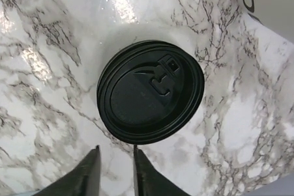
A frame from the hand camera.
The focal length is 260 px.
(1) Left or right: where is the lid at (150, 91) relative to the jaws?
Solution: Should be right.
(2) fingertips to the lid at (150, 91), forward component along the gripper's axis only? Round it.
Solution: The lid at (150, 91): 8 centimeters.
